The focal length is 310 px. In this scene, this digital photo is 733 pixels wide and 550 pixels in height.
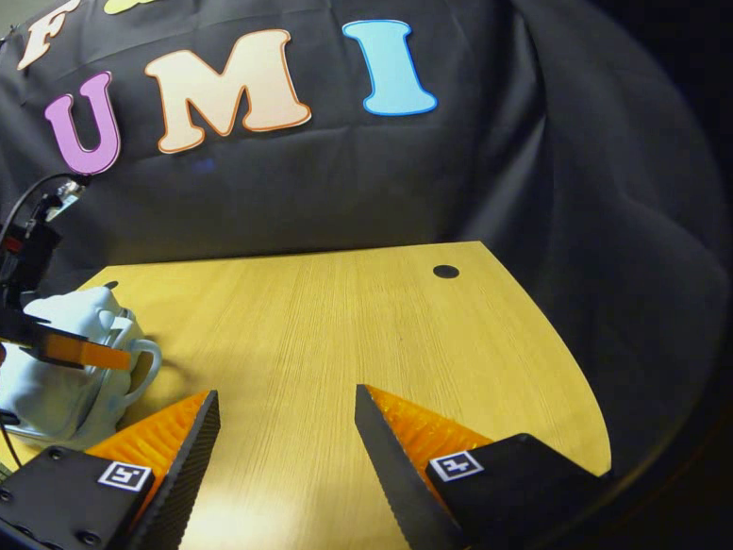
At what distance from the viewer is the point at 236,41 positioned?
470mm

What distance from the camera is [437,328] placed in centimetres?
48.8

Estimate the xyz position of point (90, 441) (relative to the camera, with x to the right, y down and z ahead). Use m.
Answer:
(-0.281, 0.224, 0.176)

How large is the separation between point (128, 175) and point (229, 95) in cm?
36.4

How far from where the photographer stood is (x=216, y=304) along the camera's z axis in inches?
22.38

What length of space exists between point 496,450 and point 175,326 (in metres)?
0.586

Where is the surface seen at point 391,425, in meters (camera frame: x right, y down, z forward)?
(0.014, 0.069, 0.112)

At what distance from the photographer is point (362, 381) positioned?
39.2 centimetres

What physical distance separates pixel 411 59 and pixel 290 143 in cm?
40.2

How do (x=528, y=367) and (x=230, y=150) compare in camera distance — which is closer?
(x=528, y=367)

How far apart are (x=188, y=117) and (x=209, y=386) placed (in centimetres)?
66.7

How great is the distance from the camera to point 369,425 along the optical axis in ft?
0.416

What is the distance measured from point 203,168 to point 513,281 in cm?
77.0

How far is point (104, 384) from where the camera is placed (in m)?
0.224

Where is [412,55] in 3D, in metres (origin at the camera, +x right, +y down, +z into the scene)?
(0.167, -0.597, 0.555)

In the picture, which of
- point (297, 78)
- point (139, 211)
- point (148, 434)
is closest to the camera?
point (148, 434)

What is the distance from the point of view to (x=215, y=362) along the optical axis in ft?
1.364

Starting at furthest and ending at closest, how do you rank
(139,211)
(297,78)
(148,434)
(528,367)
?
(139,211) → (297,78) → (528,367) → (148,434)

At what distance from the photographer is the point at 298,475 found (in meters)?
0.255

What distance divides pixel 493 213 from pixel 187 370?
0.863 metres

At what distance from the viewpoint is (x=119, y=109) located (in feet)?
1.528

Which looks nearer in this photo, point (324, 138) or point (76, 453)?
point (76, 453)
